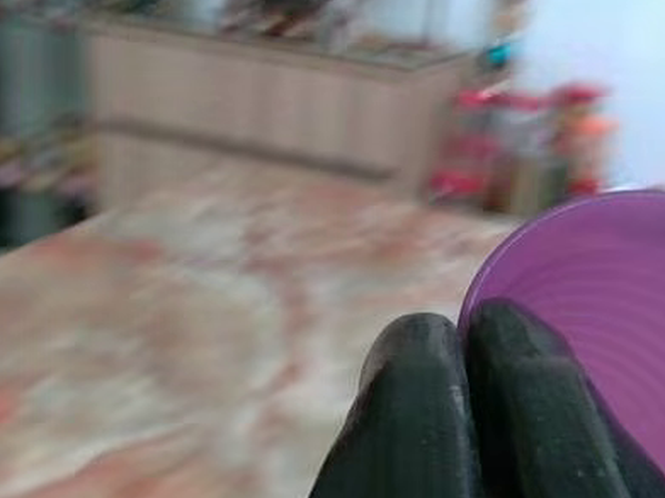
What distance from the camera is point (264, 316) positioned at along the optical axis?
0.584 meters

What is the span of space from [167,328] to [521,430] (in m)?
0.504

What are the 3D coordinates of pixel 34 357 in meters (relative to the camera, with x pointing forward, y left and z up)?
(0.489, 0.200, -0.074)

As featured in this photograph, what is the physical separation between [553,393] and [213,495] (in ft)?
1.154

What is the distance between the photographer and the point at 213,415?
1.485 ft

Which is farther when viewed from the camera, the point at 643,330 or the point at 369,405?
the point at 643,330

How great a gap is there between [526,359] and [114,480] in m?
0.365

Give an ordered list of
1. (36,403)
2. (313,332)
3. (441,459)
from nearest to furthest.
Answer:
(441,459)
(36,403)
(313,332)

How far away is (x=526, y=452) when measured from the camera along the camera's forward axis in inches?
2.47

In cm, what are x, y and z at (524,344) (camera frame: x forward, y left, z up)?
(7.9, -2.3, -1.1)

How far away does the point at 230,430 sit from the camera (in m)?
0.440

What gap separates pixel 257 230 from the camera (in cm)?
81.7

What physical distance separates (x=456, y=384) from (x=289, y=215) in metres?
0.810

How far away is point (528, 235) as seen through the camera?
0.118 m

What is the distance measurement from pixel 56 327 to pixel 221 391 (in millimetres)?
143

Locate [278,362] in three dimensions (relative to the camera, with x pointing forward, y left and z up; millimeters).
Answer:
(519, 40, -85)

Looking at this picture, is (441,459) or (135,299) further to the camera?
(135,299)

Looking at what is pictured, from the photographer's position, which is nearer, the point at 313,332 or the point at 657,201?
the point at 657,201

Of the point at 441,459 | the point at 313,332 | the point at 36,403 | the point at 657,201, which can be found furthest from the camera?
the point at 313,332

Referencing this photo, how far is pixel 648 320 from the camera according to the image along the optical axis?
0.412 ft

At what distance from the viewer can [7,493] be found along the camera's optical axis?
37.2 cm

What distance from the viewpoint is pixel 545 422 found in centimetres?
6.5

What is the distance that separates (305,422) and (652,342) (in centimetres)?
35.4
